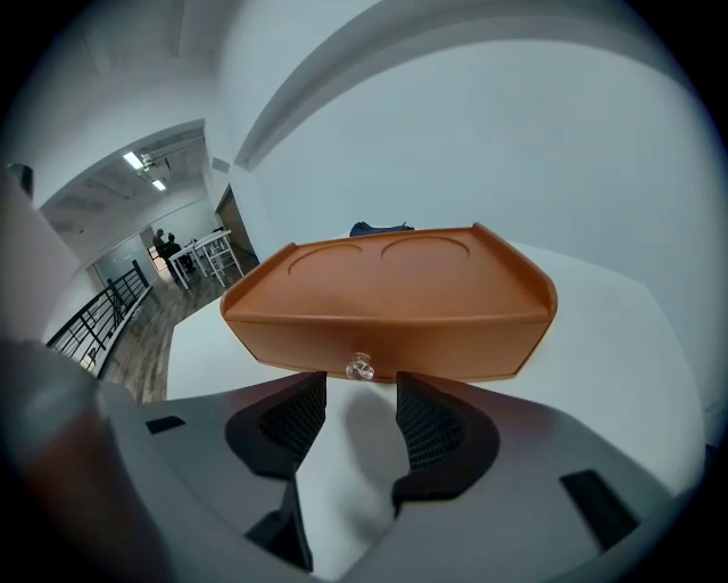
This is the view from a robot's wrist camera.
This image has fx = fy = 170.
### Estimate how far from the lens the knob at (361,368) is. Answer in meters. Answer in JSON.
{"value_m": 0.102}

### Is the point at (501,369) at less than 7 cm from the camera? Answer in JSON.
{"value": false}

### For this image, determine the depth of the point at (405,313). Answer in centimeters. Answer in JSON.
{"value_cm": 9.5}

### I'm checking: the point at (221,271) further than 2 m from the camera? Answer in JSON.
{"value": true}

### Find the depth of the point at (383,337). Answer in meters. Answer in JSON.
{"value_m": 0.098}

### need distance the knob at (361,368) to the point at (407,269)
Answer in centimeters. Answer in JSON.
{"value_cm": 7.5}

